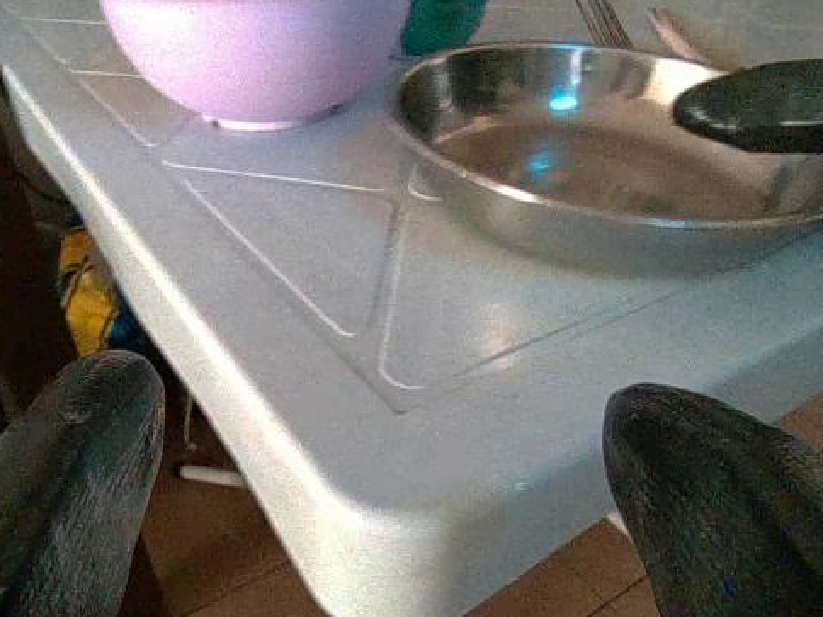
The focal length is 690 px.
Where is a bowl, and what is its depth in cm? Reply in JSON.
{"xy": [259, 38], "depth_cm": 25.8}
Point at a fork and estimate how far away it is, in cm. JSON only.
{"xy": [595, 9], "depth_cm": 45.2}
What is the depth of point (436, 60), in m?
0.281
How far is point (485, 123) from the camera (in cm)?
29.1
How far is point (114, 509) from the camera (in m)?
0.081
